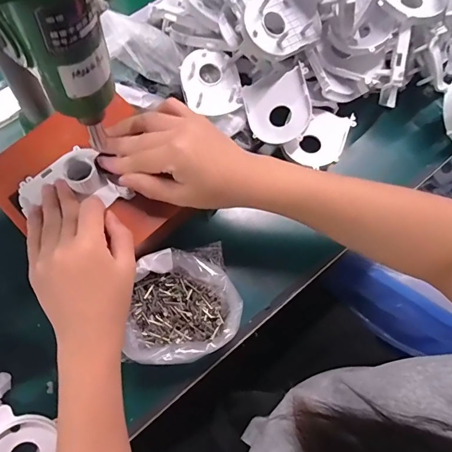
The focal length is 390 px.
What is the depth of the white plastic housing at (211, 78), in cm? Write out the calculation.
Edge pixels: (208, 49), (208, 116)
Actual size: about 7.5 cm
Apparent size = 116 - 49 = 67 px
Depth = focal length * actual size / apparent size = 390 * 7.5 / 67 = 43.7 cm
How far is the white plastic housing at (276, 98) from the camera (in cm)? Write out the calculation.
Edge pixels: (270, 73), (290, 141)
Actual size: about 7.7 cm
Apparent size = sqrt((290 - 270)^2 + (141 - 73)^2) = 71 px
Depth = focal length * actual size / apparent size = 390 * 7.7 / 71 = 42.3 cm
